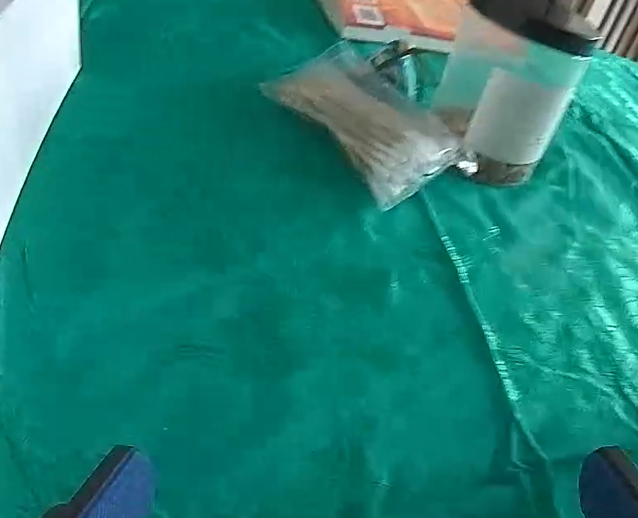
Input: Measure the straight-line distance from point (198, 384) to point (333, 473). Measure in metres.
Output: About 0.068 metres
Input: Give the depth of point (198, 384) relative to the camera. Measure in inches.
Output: About 8.2 inches
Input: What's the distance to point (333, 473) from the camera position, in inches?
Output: About 7.5 inches
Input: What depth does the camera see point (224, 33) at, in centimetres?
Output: About 45.0 centimetres
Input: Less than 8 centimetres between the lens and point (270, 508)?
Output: No
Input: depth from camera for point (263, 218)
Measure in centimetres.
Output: About 28.4 centimetres
